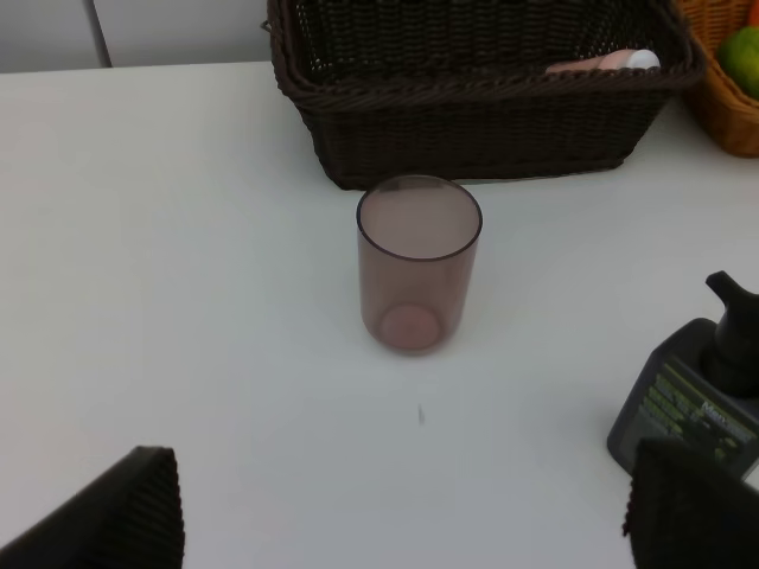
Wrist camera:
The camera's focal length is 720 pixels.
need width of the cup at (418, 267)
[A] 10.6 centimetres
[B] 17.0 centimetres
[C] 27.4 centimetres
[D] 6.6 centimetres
D
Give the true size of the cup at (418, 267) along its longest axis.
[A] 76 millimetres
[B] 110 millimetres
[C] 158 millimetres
B
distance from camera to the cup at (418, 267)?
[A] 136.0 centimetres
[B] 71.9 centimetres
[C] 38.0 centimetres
C
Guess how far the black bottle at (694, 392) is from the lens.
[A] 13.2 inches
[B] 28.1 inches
A
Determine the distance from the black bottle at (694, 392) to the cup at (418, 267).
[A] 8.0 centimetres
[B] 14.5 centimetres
B
